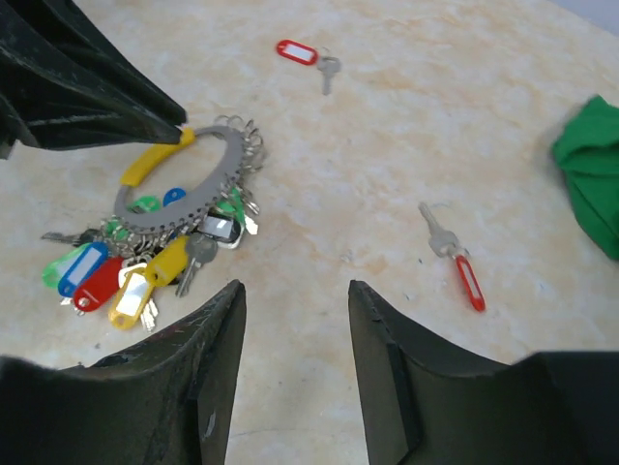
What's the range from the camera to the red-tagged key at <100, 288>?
about 28.4 cm
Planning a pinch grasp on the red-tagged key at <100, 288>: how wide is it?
about 2.2 cm
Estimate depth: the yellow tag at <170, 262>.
about 28.7 cm
